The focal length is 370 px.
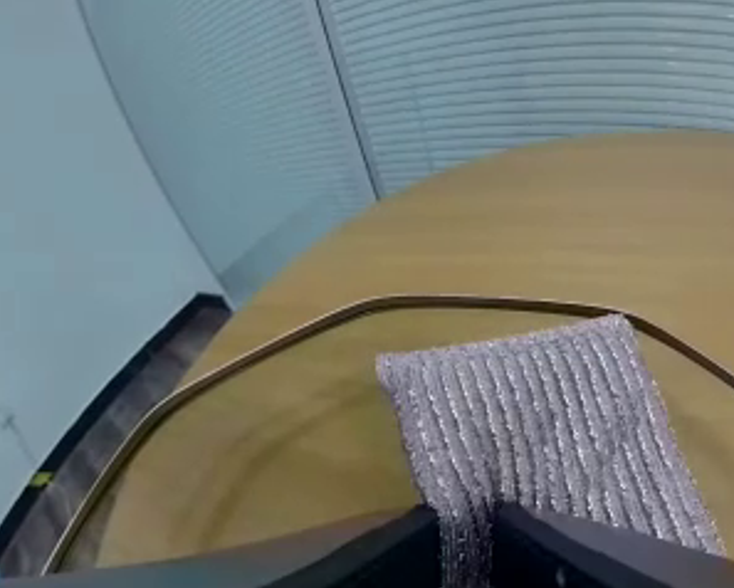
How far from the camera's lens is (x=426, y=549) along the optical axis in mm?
87

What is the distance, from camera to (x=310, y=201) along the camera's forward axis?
3.551ft

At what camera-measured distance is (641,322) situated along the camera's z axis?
0.189 meters

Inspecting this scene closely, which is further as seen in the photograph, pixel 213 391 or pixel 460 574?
pixel 213 391

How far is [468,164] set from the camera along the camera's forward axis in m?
0.496

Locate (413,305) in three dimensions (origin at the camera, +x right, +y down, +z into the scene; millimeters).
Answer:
(35, 8, 282)

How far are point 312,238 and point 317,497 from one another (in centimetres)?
104.5

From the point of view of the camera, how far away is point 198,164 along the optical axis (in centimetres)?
129.9

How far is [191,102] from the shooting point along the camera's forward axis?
1.120 metres

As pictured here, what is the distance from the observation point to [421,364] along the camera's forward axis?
0.394ft

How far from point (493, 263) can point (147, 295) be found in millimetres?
1792

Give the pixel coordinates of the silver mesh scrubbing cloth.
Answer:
(537, 426)

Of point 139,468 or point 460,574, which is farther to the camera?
point 139,468

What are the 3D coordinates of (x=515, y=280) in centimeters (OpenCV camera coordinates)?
(11.0, -1.1, 26.4)

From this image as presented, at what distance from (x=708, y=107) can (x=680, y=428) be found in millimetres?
562

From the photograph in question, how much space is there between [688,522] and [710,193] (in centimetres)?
35.7

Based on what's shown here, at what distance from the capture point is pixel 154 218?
1620 millimetres

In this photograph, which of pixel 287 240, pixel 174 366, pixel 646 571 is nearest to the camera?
pixel 646 571
